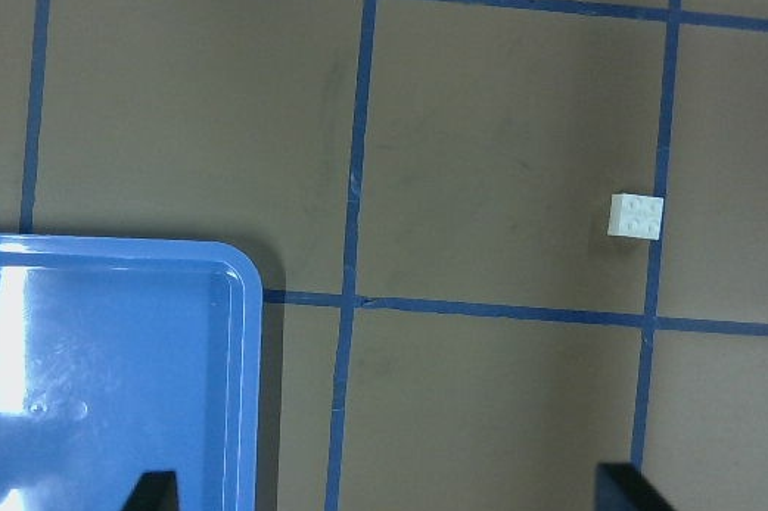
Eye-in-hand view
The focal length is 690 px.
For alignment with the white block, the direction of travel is right.
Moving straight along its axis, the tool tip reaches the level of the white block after 37.0cm.
